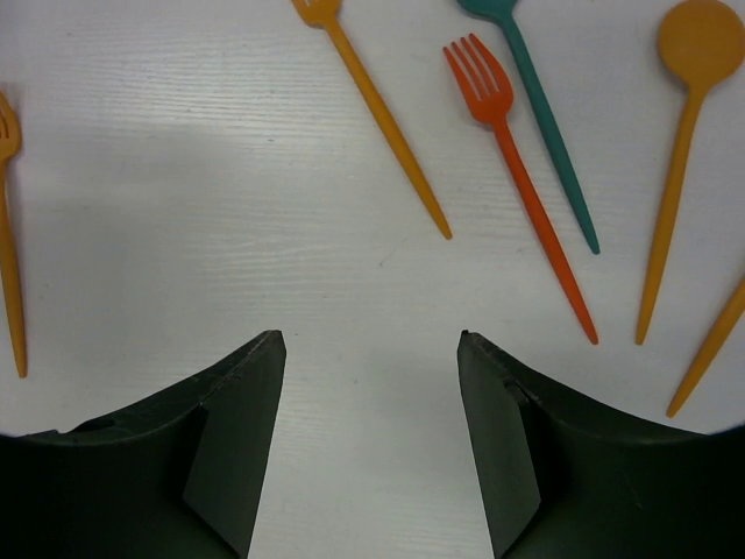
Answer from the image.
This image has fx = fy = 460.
> If the teal spoon at column 560, row 157 were in the middle of the frame, which direction, left or right, would the camera turn to put the orange spoon at column 702, row 32 there instead?
Right.
> Rejecting the object shown higher in the frame, which of the teal spoon at column 560, row 157 or the orange spoon at column 702, row 32 would be chosen?
The teal spoon.
> To move the view from the teal spoon at column 560, row 157 over to the orange spoon at column 702, row 32, should the camera pan left or right?
Right.
> Would the orange spoon at column 702, row 32 have a smaller row number than the teal spoon at column 560, row 157 in an image array where row 0 is the top?
Yes.
